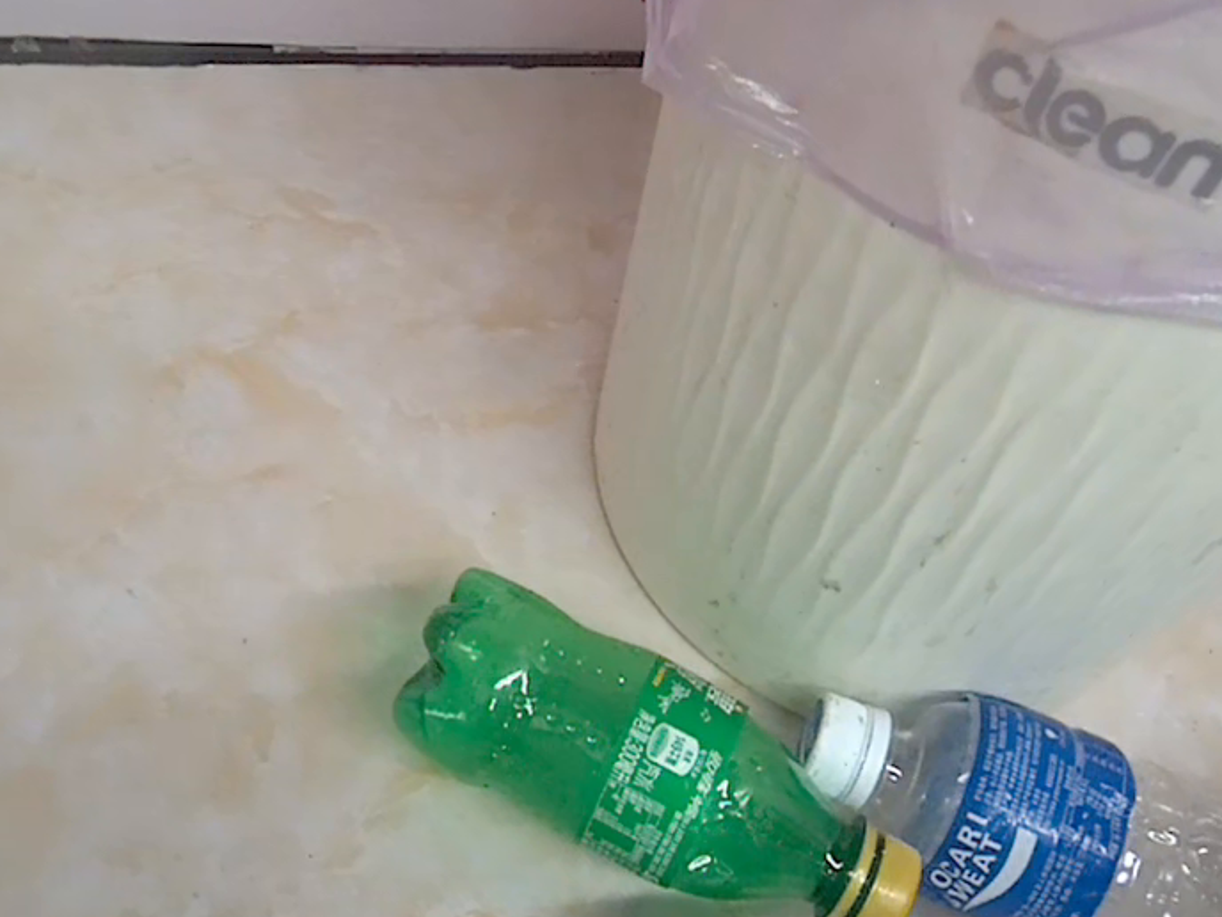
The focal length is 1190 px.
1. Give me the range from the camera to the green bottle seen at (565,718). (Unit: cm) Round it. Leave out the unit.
35
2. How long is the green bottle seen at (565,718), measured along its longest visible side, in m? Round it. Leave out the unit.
0.16
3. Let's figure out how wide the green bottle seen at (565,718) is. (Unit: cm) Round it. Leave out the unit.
6
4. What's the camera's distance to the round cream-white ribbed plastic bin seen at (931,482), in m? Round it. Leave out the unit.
0.31
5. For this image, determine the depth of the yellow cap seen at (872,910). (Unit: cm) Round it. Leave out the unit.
34
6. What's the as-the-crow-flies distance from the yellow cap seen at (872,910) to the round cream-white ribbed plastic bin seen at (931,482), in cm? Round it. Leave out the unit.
12
